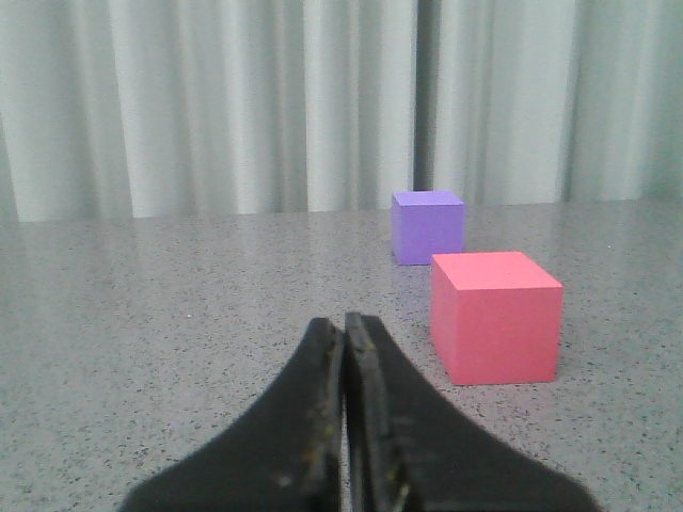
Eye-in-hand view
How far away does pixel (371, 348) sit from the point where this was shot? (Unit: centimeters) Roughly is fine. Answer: Looks like 10cm.
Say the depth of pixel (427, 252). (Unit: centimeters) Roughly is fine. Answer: Its depth is about 50cm.
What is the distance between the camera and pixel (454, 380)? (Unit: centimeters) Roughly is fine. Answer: It's about 31cm away.
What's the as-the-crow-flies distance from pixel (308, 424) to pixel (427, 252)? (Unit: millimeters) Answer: My estimate is 443mm.
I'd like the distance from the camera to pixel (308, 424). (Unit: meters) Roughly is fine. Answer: Close to 0.07m.
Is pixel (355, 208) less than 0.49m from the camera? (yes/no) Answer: No.
